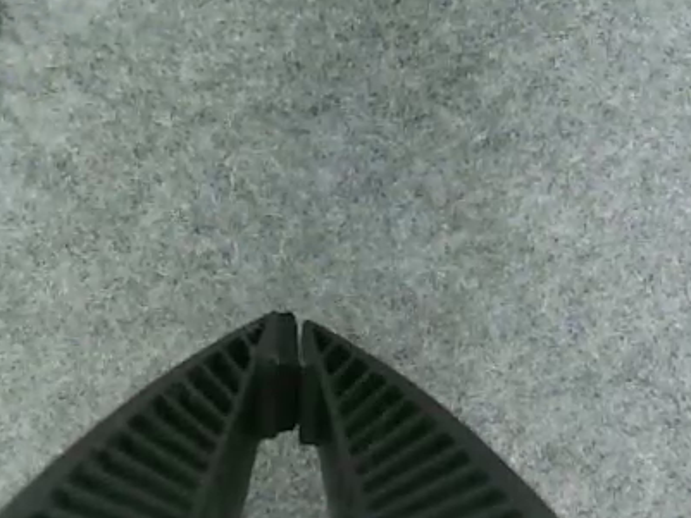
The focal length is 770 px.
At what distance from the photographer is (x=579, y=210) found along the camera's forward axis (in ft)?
0.877

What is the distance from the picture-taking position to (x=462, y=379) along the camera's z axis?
0.266 m

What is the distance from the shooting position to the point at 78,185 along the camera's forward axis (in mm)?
260

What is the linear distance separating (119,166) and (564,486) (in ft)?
0.606

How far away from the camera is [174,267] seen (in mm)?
262

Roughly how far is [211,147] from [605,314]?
14.7 centimetres

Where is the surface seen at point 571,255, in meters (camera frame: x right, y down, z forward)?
(0.078, -0.001, 0.268)

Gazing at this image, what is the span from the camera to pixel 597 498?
26.8 cm

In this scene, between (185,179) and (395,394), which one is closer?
(395,394)

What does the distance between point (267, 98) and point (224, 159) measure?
25 mm

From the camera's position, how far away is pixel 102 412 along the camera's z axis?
264mm

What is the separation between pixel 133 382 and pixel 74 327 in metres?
0.027

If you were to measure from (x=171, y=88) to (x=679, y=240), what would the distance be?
7.17 inches

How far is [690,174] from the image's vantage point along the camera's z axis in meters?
0.269

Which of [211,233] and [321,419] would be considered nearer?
[321,419]

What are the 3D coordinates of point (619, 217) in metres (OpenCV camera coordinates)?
(0.095, -0.014, 0.268)

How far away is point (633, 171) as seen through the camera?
0.878ft

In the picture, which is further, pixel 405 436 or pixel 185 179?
pixel 185 179

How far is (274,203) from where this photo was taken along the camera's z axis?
26.3 cm

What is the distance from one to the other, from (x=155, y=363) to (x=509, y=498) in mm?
190

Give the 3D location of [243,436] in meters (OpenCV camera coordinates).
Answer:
(-0.015, 0.025, 0.114)
